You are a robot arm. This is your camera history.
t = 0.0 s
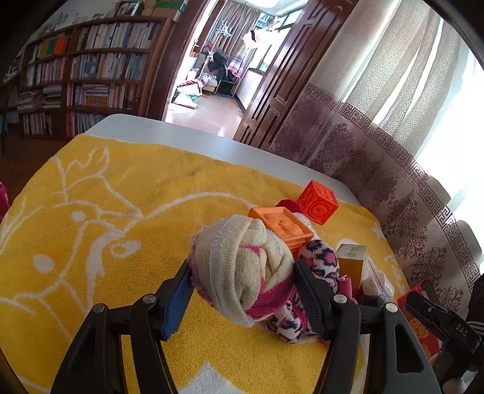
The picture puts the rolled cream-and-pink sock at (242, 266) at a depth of 87 millimetres.
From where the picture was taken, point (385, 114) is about 414 millimetres away.
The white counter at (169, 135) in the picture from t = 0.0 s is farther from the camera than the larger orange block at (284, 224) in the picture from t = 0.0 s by 157 millimetres.
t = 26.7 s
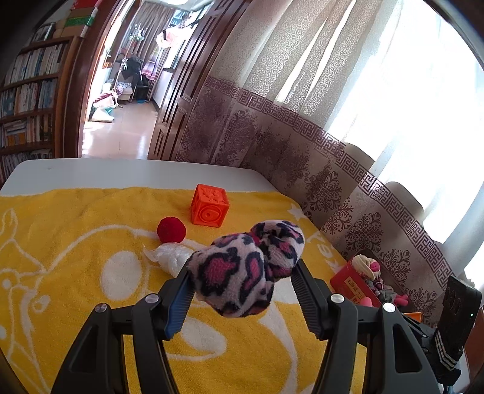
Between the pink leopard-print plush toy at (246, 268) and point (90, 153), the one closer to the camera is the pink leopard-print plush toy at (246, 268).
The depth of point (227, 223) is 356 millimetres.
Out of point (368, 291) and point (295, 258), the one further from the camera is point (368, 291).
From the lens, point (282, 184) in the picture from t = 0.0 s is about 371 millimetres away.
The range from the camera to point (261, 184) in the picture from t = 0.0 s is 341 millimetres.
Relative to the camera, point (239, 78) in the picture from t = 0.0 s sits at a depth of 3375 millimetres.
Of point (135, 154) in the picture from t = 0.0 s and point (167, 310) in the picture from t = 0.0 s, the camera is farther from point (135, 154) in the picture from t = 0.0 s.
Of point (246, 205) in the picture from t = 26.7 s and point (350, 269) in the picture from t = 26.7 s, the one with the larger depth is point (246, 205) in the picture from t = 26.7 s.
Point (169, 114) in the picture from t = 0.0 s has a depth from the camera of 2110 millimetres.
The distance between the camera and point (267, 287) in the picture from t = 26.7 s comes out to 88 millimetres.
